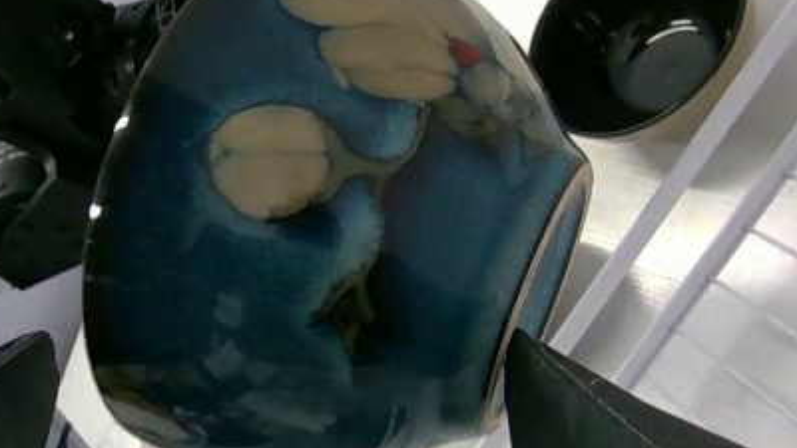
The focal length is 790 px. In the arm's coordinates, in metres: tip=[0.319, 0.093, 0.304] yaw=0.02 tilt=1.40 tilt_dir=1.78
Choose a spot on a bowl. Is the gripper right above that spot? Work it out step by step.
Bowl: at (343, 188)
Spot straight below the gripper: (276, 352)
Offset right in the picture ≈ 0.033 m
Offset up in the picture ≈ 0.016 m
Picture right, in the arm's axes = (cos(yaw), sin(yaw)) = (cos(0.02), sin(0.02)) = (1.000, 0.020)
Picture up, in the arm's axes = (-sin(yaw), cos(yaw)) = (-0.020, 1.000)
Move = offset right × picture right + offset up × picture up = 0.033 × (1.000, 0.020) + 0.016 × (-0.020, 1.000) = (0.033, 0.017) m
Target = tip + move = (0.319, 0.093) + (0.033, 0.017) = (0.352, 0.110) m
Length of the move = √(0.033² + 0.017²) = 0.037 m
Lined up (within 0.02 m)? 0.037 ≥ 0.02, so no
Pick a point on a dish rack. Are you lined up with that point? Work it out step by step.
Dish rack: at (788, 347)
Spot straight below the gripper: (276, 352)
Offset right in the picture ≈ -0.001 m
Offset up in the picture ≈ 0.065 m
Picture right, in the arm's axes = (cos(yaw), sin(yaw)) = (cos(0.02), sin(0.02)) = (1.000, 0.020)
Picture up, in the arm's axes = (-sin(yaw), cos(yaw)) = (-0.020, 1.000)
Move = offset right × picture right + offset up × picture up = -0.001 × (1.000, 0.020) + 0.065 × (-0.020, 1.000) = (-0.002, 0.065) m
Target = tip + move = (0.319, 0.093) + (-0.002, 0.065) = (0.317, 0.158) m
Length of the move = √((-0.002)² + 0.065²) = 0.065 m
Lined up (within 0.02 m)? 0.065 ≥ 0.02, so no
